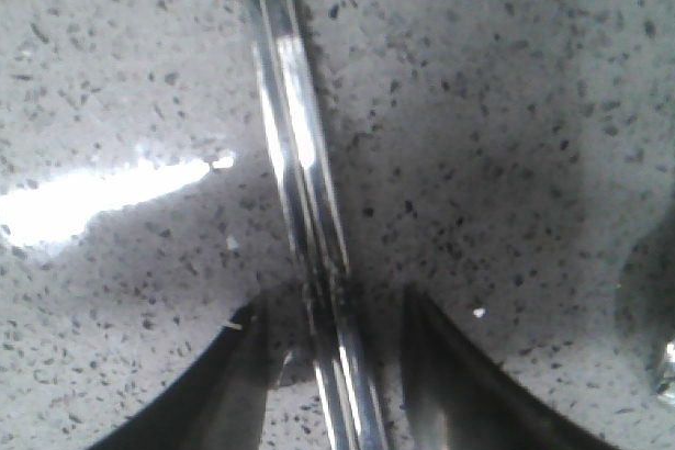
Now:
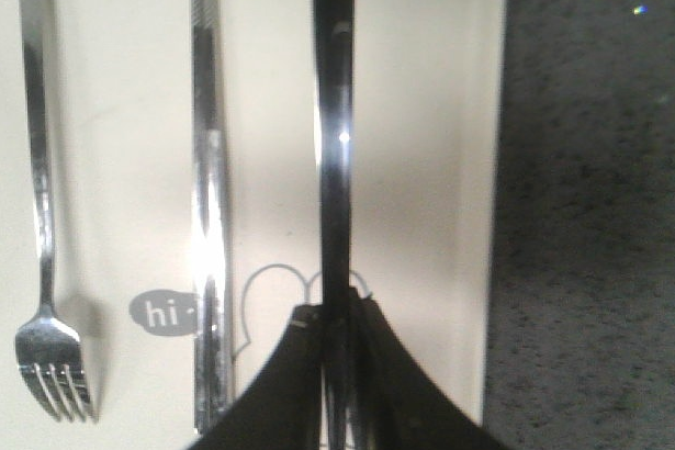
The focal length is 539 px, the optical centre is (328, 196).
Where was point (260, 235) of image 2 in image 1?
out of view
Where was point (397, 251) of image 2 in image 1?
out of view
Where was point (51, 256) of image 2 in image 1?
out of view
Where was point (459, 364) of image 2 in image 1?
out of view
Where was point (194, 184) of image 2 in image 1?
out of view
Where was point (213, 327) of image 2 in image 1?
out of view
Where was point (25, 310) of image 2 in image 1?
out of view
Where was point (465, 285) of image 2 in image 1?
out of view
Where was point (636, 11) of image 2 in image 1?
out of view
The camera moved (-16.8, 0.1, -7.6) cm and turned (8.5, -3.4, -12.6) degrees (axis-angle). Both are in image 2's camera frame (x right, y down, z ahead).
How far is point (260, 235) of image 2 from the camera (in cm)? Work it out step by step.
Same point in image 1: out of view, so can't triangulate
Depth ≈ 19.7 cm
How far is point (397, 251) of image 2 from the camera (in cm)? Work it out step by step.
Same point in image 1: out of view, so can't triangulate
Depth ≈ 19.5 cm
